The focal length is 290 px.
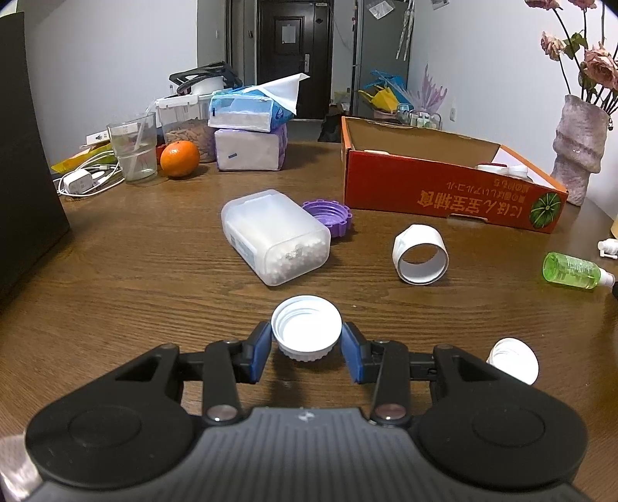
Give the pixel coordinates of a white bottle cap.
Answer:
[306, 333]

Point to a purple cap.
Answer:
(327,216)

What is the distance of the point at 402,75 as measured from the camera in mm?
2372

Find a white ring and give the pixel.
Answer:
(420,255)

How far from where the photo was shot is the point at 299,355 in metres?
0.147

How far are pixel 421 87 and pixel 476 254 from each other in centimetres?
243.8

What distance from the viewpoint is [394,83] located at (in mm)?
2079

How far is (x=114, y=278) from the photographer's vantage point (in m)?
0.223

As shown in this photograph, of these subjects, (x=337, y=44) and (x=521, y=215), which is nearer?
(x=521, y=215)

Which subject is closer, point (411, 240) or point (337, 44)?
point (411, 240)

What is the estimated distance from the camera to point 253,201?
24.7 centimetres

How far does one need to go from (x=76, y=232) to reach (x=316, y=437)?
0.389 metres

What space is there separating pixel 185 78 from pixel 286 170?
0.248m

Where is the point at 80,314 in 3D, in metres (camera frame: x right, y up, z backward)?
(-0.193, -0.048, -0.186)

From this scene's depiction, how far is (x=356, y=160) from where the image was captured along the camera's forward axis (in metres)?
0.289

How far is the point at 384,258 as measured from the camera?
0.256 m

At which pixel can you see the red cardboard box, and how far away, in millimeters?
(444, 189), 297 millimeters

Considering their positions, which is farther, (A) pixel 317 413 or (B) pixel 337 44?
(B) pixel 337 44

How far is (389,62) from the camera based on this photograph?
2.302 metres

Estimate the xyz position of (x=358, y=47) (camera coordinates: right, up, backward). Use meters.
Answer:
(0.492, 2.038, -2.225)

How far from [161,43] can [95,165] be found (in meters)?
2.375

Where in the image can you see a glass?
(133,151)
